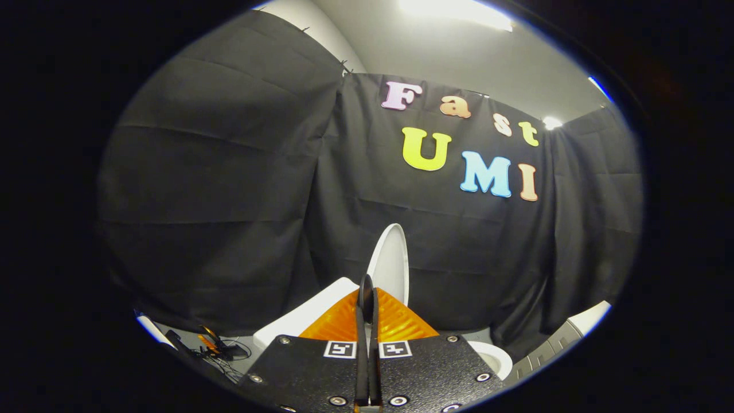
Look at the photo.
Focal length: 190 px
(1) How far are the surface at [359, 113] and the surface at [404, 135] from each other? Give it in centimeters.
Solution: 34.2 centimetres
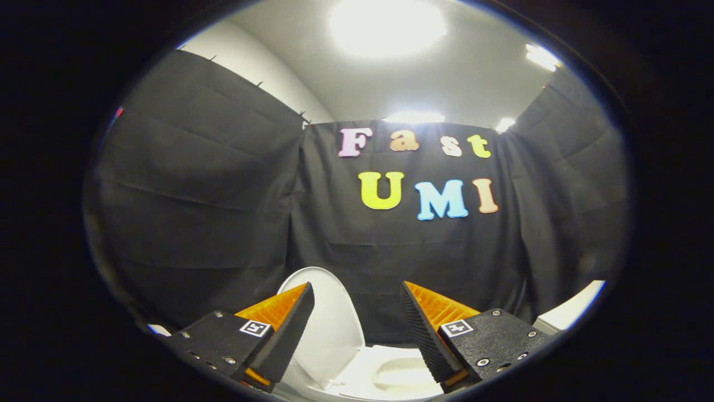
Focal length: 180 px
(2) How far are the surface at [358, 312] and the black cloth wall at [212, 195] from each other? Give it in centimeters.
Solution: 109.5 centimetres
